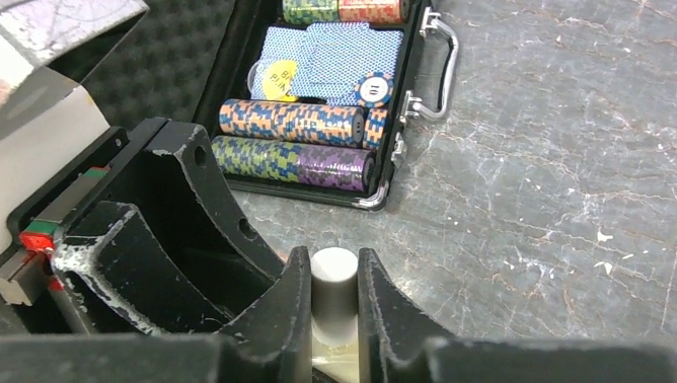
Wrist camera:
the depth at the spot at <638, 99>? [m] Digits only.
0.380
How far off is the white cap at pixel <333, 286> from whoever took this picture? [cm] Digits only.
12.9
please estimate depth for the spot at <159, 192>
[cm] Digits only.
14.0
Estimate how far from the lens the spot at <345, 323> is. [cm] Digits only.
13.8
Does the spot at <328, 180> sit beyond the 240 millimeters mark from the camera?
yes
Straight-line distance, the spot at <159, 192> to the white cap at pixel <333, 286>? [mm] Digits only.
63
